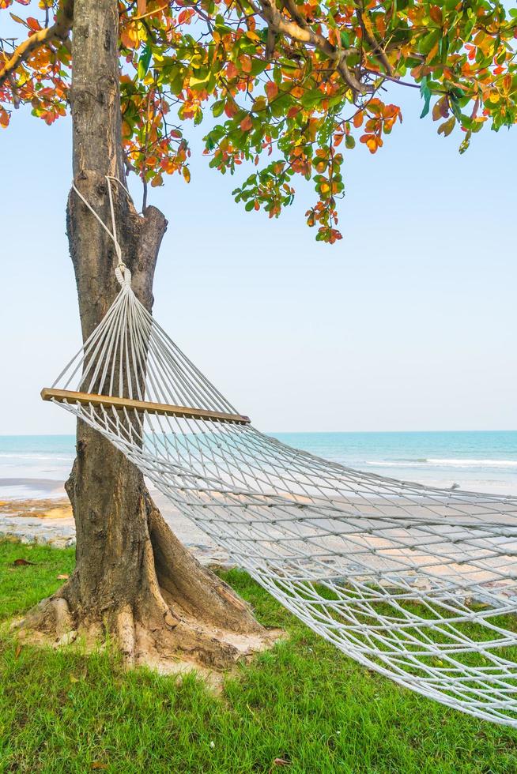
Could you estimate how far the rope tied around trunk seen at (x=113, y=233) is from the camera? No need to be exact.
Answer: The distance between the lens and the rope tied around trunk seen at (x=113, y=233) is 8 feet.
